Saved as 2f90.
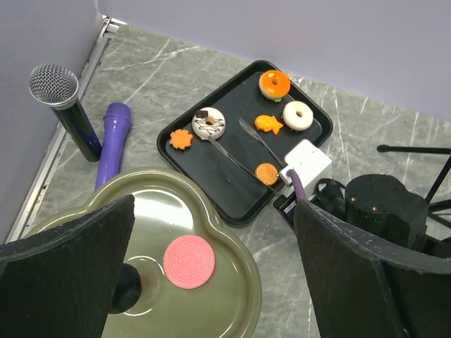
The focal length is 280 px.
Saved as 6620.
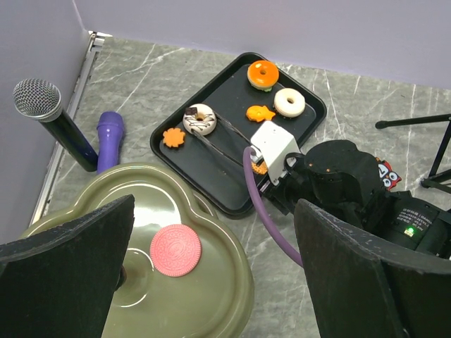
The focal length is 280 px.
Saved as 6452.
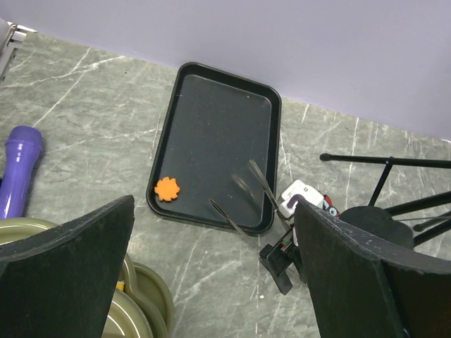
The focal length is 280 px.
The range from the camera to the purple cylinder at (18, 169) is 42 centimetres.
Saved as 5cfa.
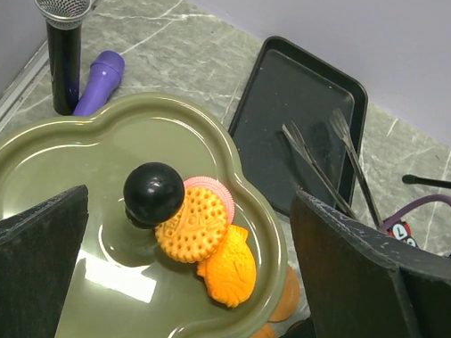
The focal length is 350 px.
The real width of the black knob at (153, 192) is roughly 3 centimetres.
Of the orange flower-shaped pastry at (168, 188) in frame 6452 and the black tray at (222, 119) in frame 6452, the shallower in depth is the orange flower-shaped pastry.
